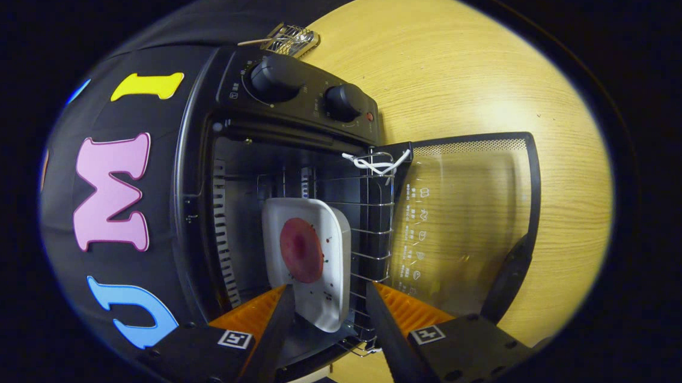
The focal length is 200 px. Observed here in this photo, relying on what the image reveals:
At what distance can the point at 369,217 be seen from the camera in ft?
0.577

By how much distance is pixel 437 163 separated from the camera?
0.186 meters

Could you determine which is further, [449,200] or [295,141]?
[449,200]

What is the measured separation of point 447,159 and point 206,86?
0.212 m

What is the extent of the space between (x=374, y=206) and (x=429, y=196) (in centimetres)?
6.6

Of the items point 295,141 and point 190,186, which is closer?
point 190,186

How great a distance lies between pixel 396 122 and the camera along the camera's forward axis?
220 millimetres

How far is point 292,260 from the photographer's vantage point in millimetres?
190

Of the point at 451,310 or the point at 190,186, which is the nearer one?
the point at 190,186

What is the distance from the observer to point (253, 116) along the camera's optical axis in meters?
0.102

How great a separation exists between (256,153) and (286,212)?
0.254ft

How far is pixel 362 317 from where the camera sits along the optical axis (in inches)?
6.82

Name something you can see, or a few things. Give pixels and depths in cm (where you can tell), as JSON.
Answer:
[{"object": "control panel", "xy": [300, 97], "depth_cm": 12.4}, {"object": "open glass door", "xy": [468, 223]}]

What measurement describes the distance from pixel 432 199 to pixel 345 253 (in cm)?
11.1

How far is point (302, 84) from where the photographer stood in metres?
0.111

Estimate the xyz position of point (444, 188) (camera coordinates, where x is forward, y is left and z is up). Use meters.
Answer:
(0.180, -0.105, 0.006)

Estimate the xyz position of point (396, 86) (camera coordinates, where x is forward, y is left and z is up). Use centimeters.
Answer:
(21.4, -7.3, 15.7)

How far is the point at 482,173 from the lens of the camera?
153 mm
